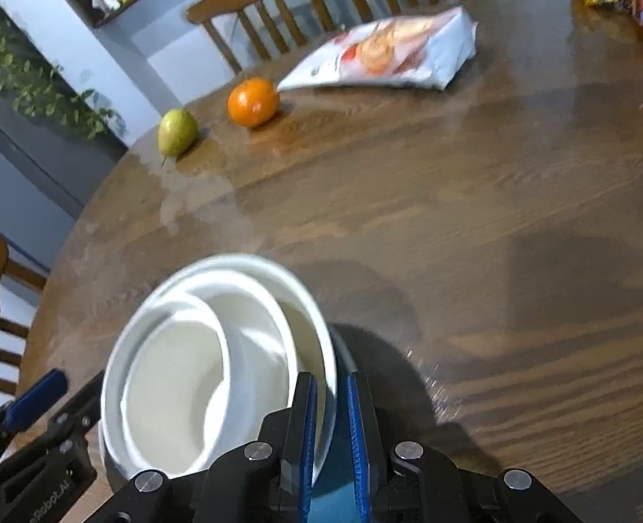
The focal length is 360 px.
estimated depth of point (387, 117) ... 30.8 centimeters
camera range to point (259, 0) ... 90.0 centimeters
point (406, 225) z distance from camera ... 23.1 centimeters
range delta point (375, 107) minus point (270, 444) ... 24.5 centimeters
point (259, 0) ↔ point (375, 107) distance ... 92.7 centimeters
point (567, 495) depth from viewpoint ... 10.8 centimeters
Euclidean point (84, 325)–point (270, 444) ... 36.7 centimeters
